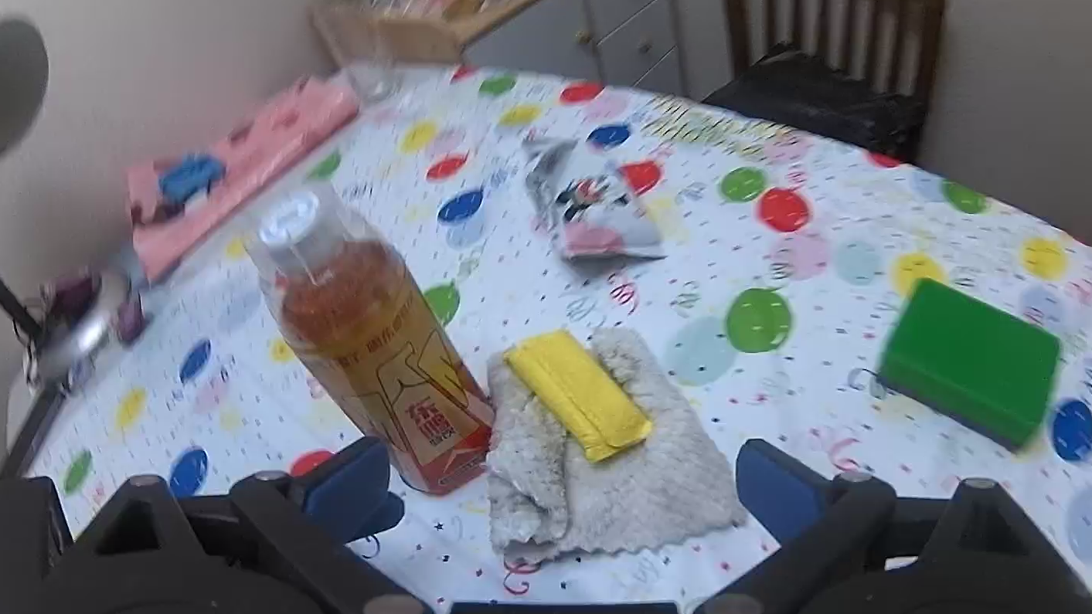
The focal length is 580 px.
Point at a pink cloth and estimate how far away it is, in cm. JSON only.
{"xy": [314, 110], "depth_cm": 63.7}
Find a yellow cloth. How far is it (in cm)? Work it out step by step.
Position in the image: (559, 371)
Edge pixels: (553, 413), (604, 370)
Apparent size = sqrt((604 - 553)^2 + (413 - 370)^2) = 67 px
Real size ≈ 3.6 cm
Depth = focal length * real size / apparent size = 580 * 3.6 / 67 = 31.2 cm
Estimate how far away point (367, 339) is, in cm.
21.8
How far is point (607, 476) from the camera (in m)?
0.287
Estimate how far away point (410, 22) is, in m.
0.653
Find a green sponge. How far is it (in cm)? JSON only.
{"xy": [971, 361], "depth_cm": 25.0}
